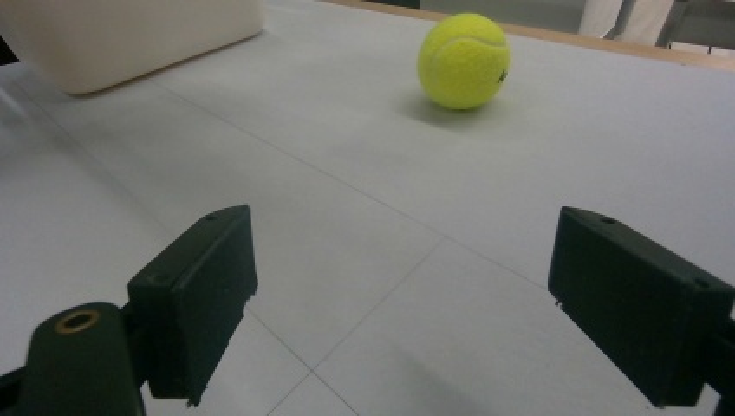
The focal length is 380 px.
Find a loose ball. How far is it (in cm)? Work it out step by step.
Location: (463, 59)
Edges: (423, 41), (502, 81)
Size in pixels = sqrt((502 - 423)^2 + (81 - 41)^2) = 89 px
Real size: about 6.2 cm
Distance from the camera = focal length * real size / size in pixels = 380 * 6.2 / 89 = 26.5 cm
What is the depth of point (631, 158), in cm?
23.3
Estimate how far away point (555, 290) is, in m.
0.101
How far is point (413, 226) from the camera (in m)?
0.202
